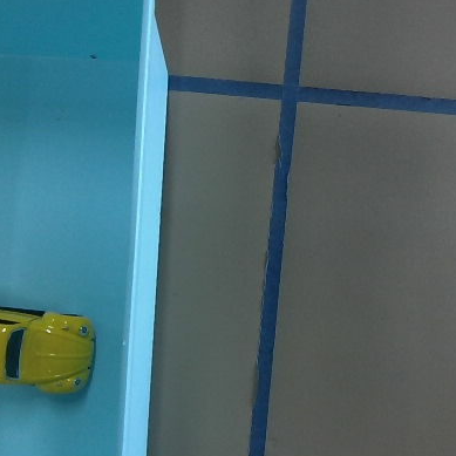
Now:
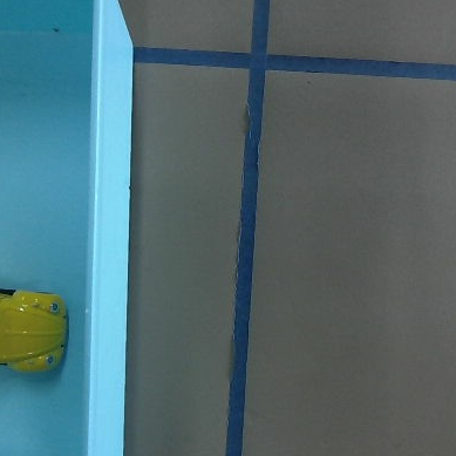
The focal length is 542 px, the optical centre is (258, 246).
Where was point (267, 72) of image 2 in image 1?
[299, 103]
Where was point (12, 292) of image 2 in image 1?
[41, 313]
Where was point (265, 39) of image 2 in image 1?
[298, 71]
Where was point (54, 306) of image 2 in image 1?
[83, 329]
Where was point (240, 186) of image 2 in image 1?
[269, 215]
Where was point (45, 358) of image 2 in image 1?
[72, 380]
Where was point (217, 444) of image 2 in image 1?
out of view
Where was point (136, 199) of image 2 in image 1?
[166, 225]
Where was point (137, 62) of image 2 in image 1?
[171, 90]
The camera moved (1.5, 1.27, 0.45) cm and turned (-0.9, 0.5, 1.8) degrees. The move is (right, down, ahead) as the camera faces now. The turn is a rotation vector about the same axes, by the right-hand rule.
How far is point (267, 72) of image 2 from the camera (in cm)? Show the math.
Same point in image 1: (299, 103)
Lens distortion: small
With the camera's turn undone = (299, 103) rotated by (0.9, -0.5, -1.8) degrees = (290, 93)
Shift in x = 290 − 267 = 23 px
Pixels from centre = 290 − 258 = 32 px
Depth = (focal length × move right − pixels from centre × move ahead) / shift = (542 × 1.5 − 32 × 0.45) / 23 = (813 − 14.4) / 23 = 798.6 / 23 = 34.7 cm
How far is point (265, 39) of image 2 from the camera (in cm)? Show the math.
Same point in image 1: (298, 71)
Lens distortion: small
With the camera's turn undone = (298, 71) rotated by (0.9, -0.5, -1.8) degrees = (288, 61)
Shift in x = 288 − 265 = 23 px
Pixels from centre = 288 − 258 = 30 px
Depth = (focal length × move right − pixels from centre × move ahead) / shift = (542 × 1.5 − 30 × 0.45) / 23 = (813 − 13.5) / 23 = 799.5 / 23 = 34.8 cm
